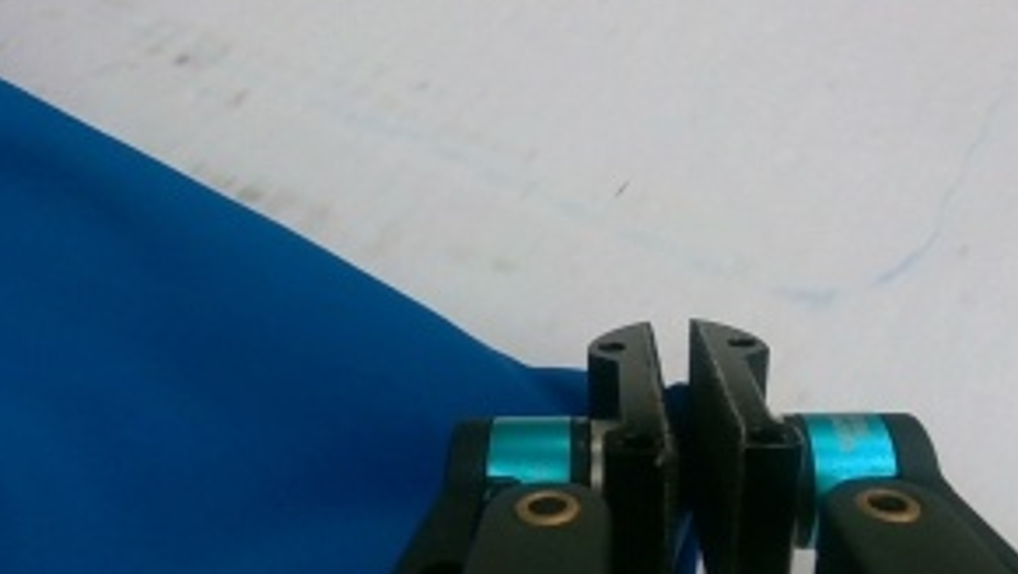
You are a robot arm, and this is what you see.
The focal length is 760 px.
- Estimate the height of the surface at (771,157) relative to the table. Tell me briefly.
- Its height is 0.0 centimetres.
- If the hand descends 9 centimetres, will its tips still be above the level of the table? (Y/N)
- N
